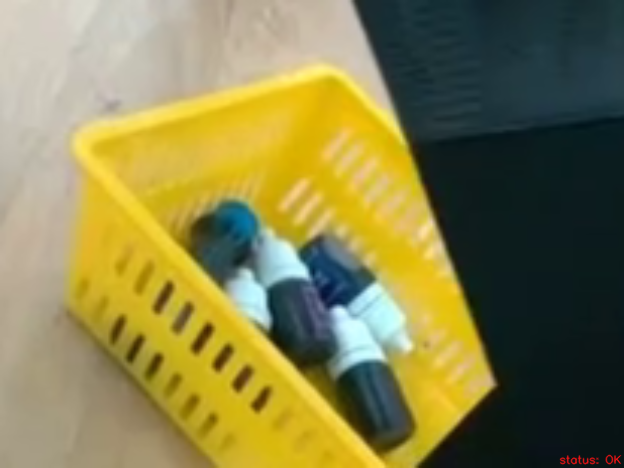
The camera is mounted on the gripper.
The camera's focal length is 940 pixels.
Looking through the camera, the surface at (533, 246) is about 7.0 cm away.
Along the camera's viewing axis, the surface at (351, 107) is 31.7 cm out.
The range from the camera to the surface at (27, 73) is 32.9 cm.
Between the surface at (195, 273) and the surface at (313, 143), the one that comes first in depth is the surface at (195, 273).
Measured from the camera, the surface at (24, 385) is 25.5 cm away.
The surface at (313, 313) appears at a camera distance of 29.3 cm.
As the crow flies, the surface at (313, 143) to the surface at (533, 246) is 25.7 cm.
